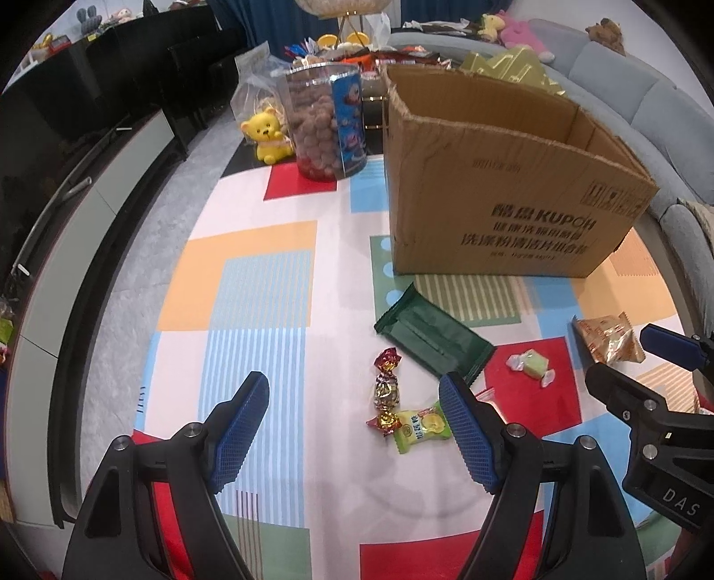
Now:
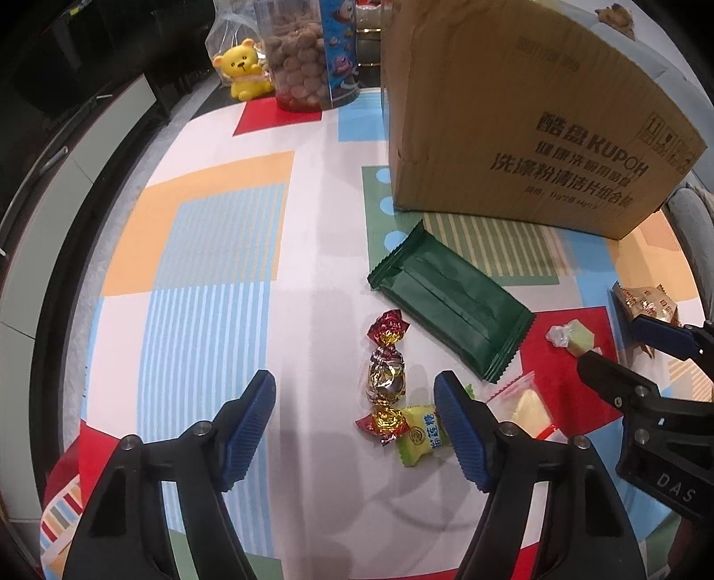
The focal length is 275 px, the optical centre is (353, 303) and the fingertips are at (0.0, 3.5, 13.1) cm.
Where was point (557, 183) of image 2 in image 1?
[515, 247]
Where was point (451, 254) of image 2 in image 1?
[433, 307]
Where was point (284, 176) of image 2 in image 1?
[311, 243]
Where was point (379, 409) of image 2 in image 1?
[381, 413]
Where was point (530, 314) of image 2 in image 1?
[492, 347]
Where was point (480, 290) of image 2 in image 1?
[453, 332]
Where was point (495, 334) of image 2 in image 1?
[463, 363]
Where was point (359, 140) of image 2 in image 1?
[367, 211]
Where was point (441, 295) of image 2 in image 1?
[424, 337]
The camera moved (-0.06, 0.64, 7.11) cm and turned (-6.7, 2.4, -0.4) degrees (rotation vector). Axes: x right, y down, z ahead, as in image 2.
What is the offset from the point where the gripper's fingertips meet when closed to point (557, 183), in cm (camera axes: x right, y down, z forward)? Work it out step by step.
In image 1: (515, 247)
Lens distortion: too large to triangulate
Depth by eye ~ 12.5 cm
Right of the camera ~ 12.8 cm
Down from the camera ~ -7.5 cm
Offset = (right, down, depth) - fingertips = (12.8, -7.5, 12.5) - (0.0, 3.5, 13.1) = (12.8, -11.0, -0.6) cm
Would closing now pinch that exact spot? no
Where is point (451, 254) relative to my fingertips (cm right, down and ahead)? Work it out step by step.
In image 1: (433, 307)
Lens distortion: too large to triangulate
Depth by eye ~ 15.2 cm
Right of the camera ~ 5.7 cm
Down from the camera ~ -2.8 cm
Offset = (right, down, depth) - fingertips = (5.7, -2.8, 15.2) - (0.0, 3.5, 13.1) = (5.7, -6.3, 2.1) cm
Would closing now pinch that exact spot? no
